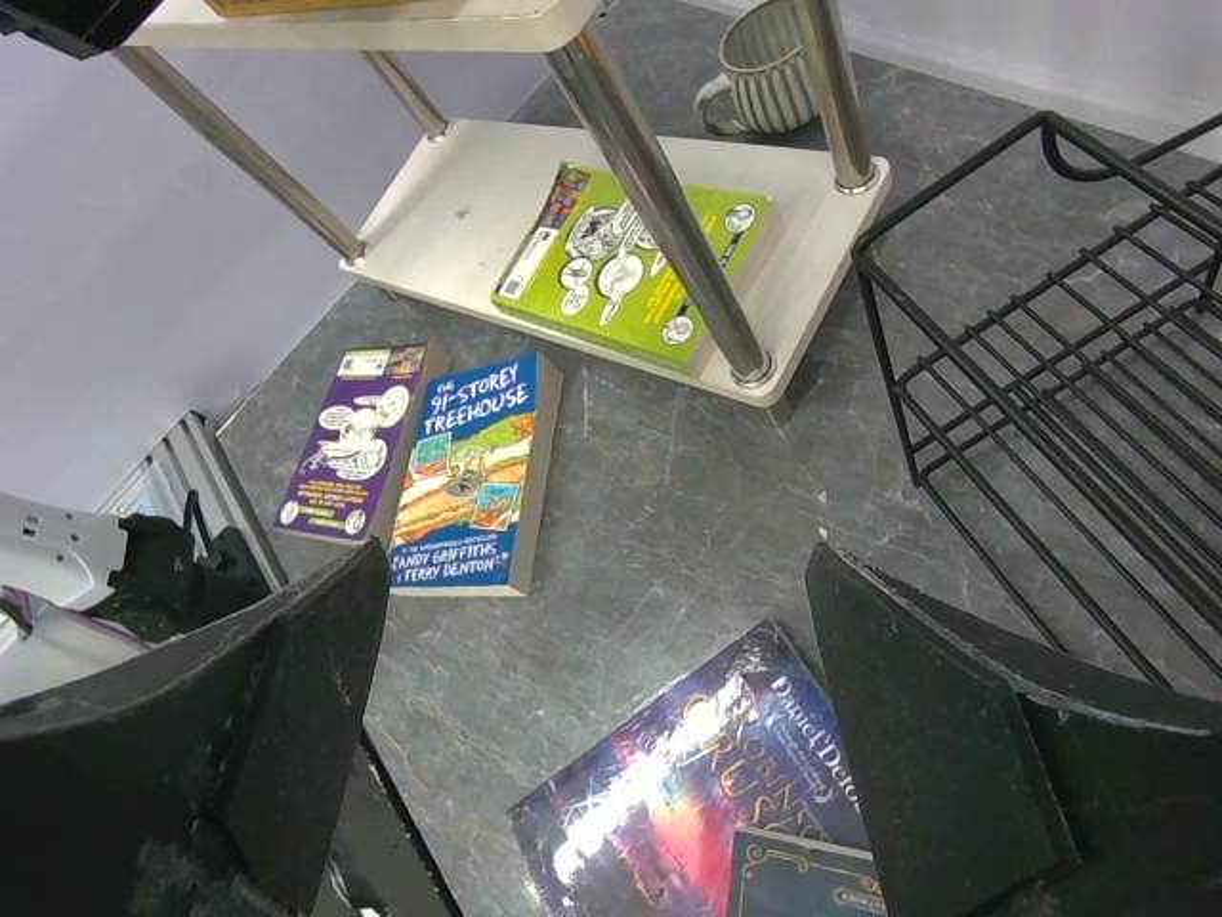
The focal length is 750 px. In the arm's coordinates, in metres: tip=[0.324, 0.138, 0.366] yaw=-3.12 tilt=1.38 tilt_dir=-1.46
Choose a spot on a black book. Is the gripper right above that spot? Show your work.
Black book: at (783, 877)
Where the gripper would land: (851, 758)
Gap right in the picture ≈ -0.038 m
Gap up in the picture ≈ -0.060 m
Picture right, in the arm's axes = (cos(yaw), sin(yaw)) = (cos(-3.12), sin(-3.12)) = (-1.000, -0.022)
Picture up, in the arm's axes = (-sin(yaw), cos(yaw)) = (0.022, -1.000)
Move = gap right × picture right + gap up × picture up = -0.038 × (-1.000, -0.022) + (-0.060) × (0.022, -1.000) = (0.037, 0.061) m
New position = tip + move = (0.324, 0.138) + (0.037, 0.061) = (0.361, 0.199) m
Length of the move = √(0.037² + 0.061²) = 0.071 m
Lined up (within 0.02 m)? 0.071 ≥ 0.02, so no
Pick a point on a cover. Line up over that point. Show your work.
Cover: at (625, 835)
Where the gripper would land: (851, 758)
Gap right in the picture ≈ -0.138 m
Gap up in the picture ≈ -0.038 m
Picture right, in the arm's axes = (cos(yaw), sin(yaw)) = (cos(-3.12), sin(-3.12)) = (-1.000, -0.022)
Picture up, in the arm's axes = (-sin(yaw), cos(yaw)) = (0.022, -1.000)
Move = gap right × picture right + gap up × picture up = -0.138 × (-1.000, -0.022) + (-0.038) × (0.022, -1.000) = (0.137, 0.041) m
New position = tip + move = (0.324, 0.138) + (0.137, 0.041) = (0.461, 0.179) m
Length of the move = √(0.137² + 0.041²) = 0.143 m
Lined up before the move (within 0.02 m)? 0.143 ≥ 0.02, so no
